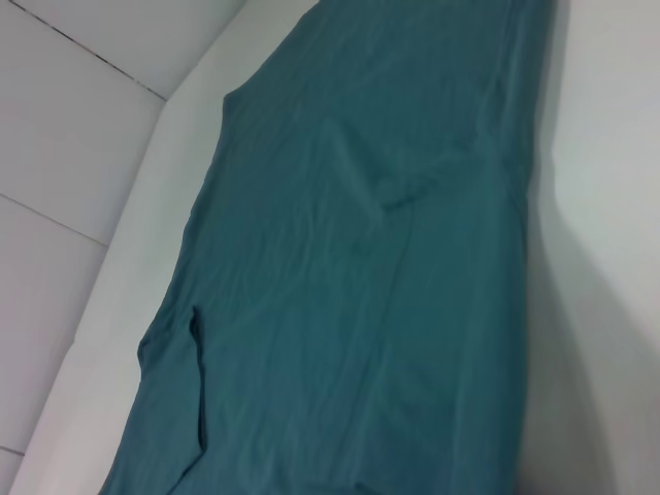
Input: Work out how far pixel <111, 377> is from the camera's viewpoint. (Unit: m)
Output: Depth: 0.758 m.
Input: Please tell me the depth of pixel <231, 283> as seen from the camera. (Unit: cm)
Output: Somewhere near 58.0 cm.
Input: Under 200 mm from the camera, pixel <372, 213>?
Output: nope
